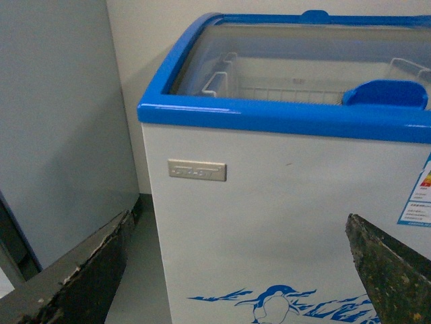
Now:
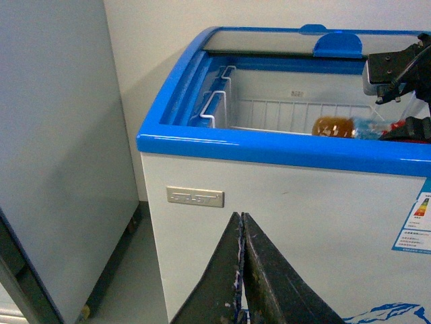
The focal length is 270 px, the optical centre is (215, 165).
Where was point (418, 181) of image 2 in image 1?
[424, 149]
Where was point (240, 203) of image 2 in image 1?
[242, 176]
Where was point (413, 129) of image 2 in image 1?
moved
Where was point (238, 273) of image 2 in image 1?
on the gripper
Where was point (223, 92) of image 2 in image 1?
[225, 73]
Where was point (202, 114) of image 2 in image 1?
[204, 90]
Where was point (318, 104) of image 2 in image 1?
[320, 92]
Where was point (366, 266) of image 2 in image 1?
hidden
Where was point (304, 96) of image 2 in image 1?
[306, 84]
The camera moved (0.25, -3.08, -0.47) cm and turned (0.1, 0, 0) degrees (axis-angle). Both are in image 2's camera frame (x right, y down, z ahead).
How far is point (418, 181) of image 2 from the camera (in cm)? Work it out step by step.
Same point in image 1: (424, 149)
Lens distortion: small
Without the rotation = (424, 149) rotated by (-0.1, 0, 0) degrees = (424, 149)
Parallax in y = 149 - 181 = -32 px
Pixels from centre = 149 - 165 = -16 px
Depth = (focal length × move down - pixels from centre × move ahead) / parallax = (270 × (-3.08) - (-16) × (-0.47)) / (-32) = (-831.6 - 7.52) / (-32) = -839.12 / (-32) = 26.2 cm
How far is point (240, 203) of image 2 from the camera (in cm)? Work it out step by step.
Same point in image 1: (242, 176)
Lens distortion: small
Without the rotation = (242, 176) rotated by (-0.1, 0, 0) degrees = (242, 176)
Parallax in y = 176 - 203 = -27 px
Pixels from centre = 176 - 165 = 11 px
Depth = (focal length × move down - pixels from centre × move ahead) / parallax = (270 × (-3.08) - 11 × (-0.47)) / (-27) = (-831.6 - (-5.17)) / (-27) = -826.43 / (-27) = 30.6 cm
